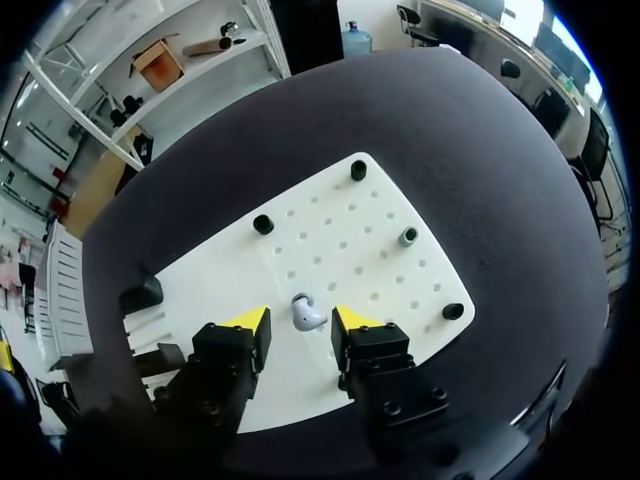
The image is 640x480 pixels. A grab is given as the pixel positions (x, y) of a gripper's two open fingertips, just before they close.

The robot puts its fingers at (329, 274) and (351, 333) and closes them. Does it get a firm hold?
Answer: No

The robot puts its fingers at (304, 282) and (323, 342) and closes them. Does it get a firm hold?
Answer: Yes

